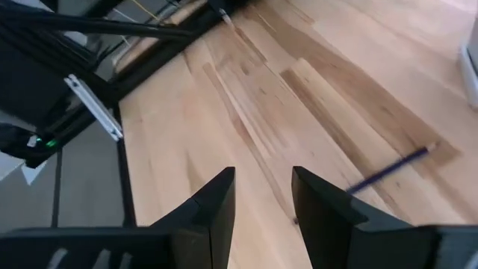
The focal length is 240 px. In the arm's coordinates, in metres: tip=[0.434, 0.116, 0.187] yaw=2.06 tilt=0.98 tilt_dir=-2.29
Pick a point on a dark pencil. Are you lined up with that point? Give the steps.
Dark pencil: at (423, 150)
Where the gripper would land if lowered straight down: (338, 233)
Error right in the picture ≈ 0.100 m
Error up in the picture ≈ 0.076 m
Picture right, in the arm's axes = (cos(yaw), sin(yaw)) = (cos(2.06), sin(2.06)) = (-0.470, 0.883)
Picture up, in the arm's axes = (-sin(yaw), cos(yaw)) = (-0.883, -0.470)
Move = error right × picture right + error up × picture up = 0.100 × (-0.470, 0.883) + 0.076 × (-0.883, -0.470) = (-0.114, 0.053) m
Goal = tip + move = (0.434, 0.116) + (-0.114, 0.053) = (0.320, 0.169) m
Length of the move = √((-0.114)² + 0.053²) = 0.126 m
Lined up (within 0.02 m)? 0.126 ≥ 0.02, so no
